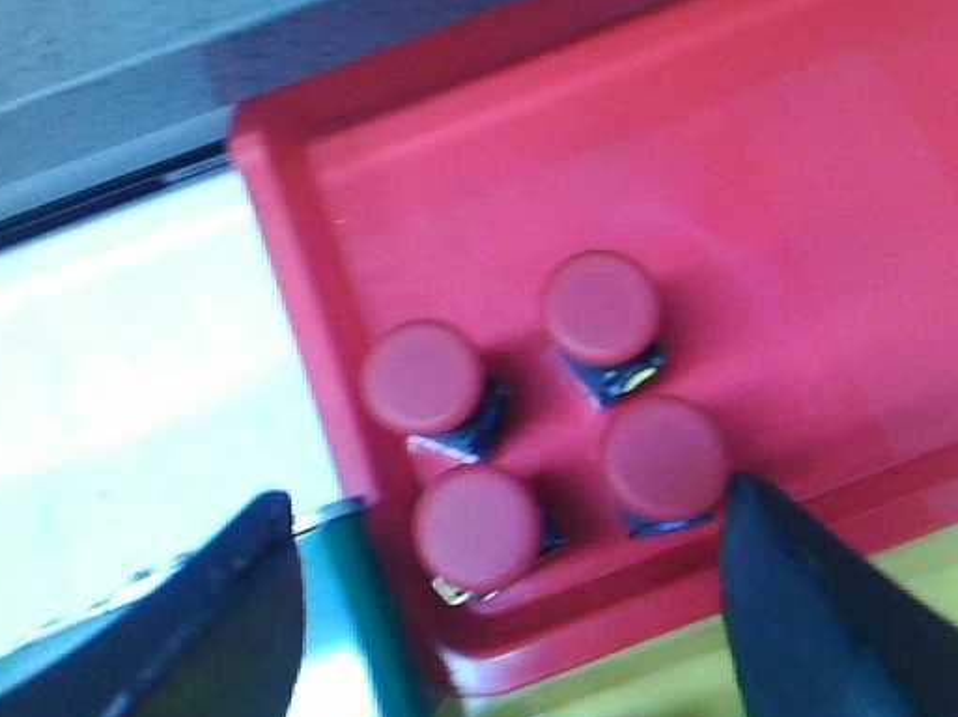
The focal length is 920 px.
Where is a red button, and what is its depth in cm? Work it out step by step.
Position in the image: (424, 372)
Edges: (380, 421), (464, 338)
Span in the image = sqrt((464 - 380)**2 + (421 - 338)**2) = 118 px
Actual span ~ 3.6 cm
Distance = focal length * actual span / span in the image = 920 * 3.6 / 118 = 28.1 cm
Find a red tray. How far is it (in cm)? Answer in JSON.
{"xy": [843, 146], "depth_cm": 37.3}
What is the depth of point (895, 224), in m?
0.361
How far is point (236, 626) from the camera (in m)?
0.089
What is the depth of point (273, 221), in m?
0.358
